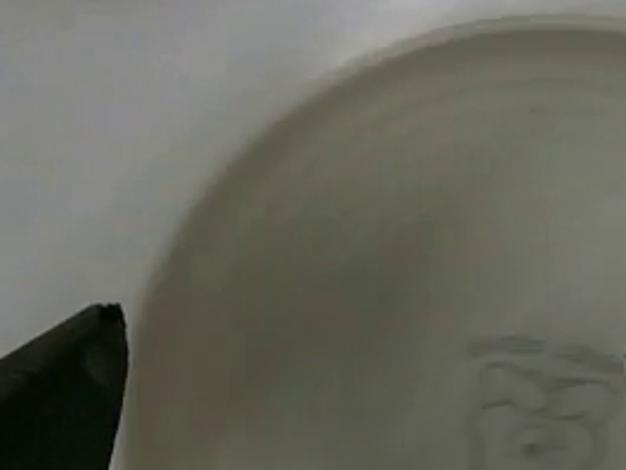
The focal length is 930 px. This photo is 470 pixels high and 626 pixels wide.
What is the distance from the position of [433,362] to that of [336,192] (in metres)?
0.048

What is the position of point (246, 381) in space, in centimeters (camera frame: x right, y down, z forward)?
(-1.6, 3.6, 23.4)

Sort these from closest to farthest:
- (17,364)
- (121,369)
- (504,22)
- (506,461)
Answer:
(17,364)
(121,369)
(504,22)
(506,461)

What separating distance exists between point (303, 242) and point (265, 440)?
0.053 metres

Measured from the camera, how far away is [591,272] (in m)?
0.214

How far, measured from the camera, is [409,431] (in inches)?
9.05

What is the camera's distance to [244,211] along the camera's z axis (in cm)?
21.7

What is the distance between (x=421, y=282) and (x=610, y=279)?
0.044 meters

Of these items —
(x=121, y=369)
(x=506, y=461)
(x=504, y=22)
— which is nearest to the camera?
(x=121, y=369)

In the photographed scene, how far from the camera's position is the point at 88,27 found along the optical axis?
8.96 inches

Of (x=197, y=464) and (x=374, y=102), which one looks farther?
(x=197, y=464)

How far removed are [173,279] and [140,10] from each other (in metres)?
0.066

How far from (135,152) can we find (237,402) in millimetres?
67

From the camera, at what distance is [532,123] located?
20.9cm

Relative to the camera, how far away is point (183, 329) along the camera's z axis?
232 mm

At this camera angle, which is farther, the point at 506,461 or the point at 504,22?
the point at 506,461

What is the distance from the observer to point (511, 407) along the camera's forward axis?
0.736ft

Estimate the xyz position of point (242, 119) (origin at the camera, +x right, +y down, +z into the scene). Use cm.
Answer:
(-1.7, -2.8, 22.5)

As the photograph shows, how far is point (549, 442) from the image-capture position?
0.224 metres

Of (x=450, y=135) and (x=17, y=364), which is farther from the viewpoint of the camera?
(x=450, y=135)

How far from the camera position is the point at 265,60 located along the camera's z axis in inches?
8.72

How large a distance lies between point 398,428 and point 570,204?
69mm

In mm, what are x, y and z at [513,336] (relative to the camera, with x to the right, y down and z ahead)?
(48, 24, 221)
